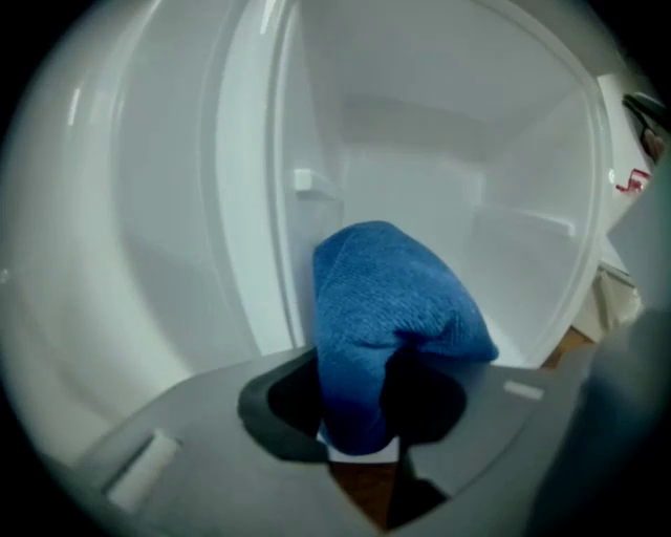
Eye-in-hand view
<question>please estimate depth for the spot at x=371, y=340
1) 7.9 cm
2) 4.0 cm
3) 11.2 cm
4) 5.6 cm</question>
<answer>4) 5.6 cm</answer>
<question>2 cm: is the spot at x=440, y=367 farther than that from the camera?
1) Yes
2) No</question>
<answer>1) Yes</answer>
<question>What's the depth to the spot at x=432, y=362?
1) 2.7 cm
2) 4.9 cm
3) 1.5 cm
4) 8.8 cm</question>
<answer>2) 4.9 cm</answer>
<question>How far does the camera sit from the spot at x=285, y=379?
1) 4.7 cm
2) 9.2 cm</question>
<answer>1) 4.7 cm</answer>
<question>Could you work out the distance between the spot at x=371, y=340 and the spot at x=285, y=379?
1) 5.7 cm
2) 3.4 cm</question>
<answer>2) 3.4 cm</answer>
